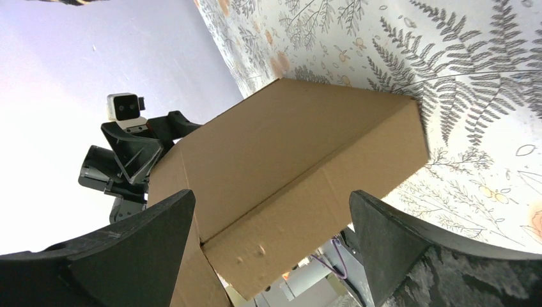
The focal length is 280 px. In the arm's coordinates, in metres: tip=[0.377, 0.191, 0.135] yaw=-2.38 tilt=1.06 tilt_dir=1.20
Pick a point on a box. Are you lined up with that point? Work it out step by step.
Box: pixel (315, 141)
Going straight down, the gripper lands at: (449, 81)
Error right in the image ≈ -0.024 m
Error up in the image ≈ -0.053 m
Image right, in the arm's axes = (cos(yaw), sin(yaw)) = (cos(-2.38), sin(-2.38)) = (-0.724, -0.690)
Image up, in the arm's axes = (-sin(yaw), cos(yaw)) = (0.690, -0.724)
Move = error right × image right + error up × image up = -0.024 × (-0.724, -0.690) + (-0.053) × (0.690, -0.724) = (-0.019, 0.055) m
Target = tip + move = (0.377, 0.191) + (-0.019, 0.055) = (0.358, 0.246) m
Length of the move = √((-0.019)² + 0.055²) = 0.058 m
Lined up (within 0.02 m)? 0.058 ≥ 0.02, so no
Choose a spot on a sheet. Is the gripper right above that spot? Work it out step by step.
Sheet: pixel (450, 52)
Going straight down, the gripper lands at: (449, 81)
Error right in the image ≈ -0.010 m
Error up in the image ≈ 0.015 m
Image right, in the arm's axes = (cos(yaw), sin(yaw)) = (cos(-2.38), sin(-2.38)) = (-0.724, -0.690)
Image up, in the arm's axes = (-sin(yaw), cos(yaw)) = (0.690, -0.724)
Move = error right × image right + error up × image up = -0.010 × (-0.724, -0.690) + 0.015 × (0.690, -0.724) = (0.018, -0.004) m
Target = tip + move = (0.377, 0.191) + (0.018, -0.004) = (0.395, 0.187) m
Length of the move = √(0.018² + (-0.004)²) = 0.018 m
Lined up (within 0.02 m)? 0.018 < 0.02, so yes
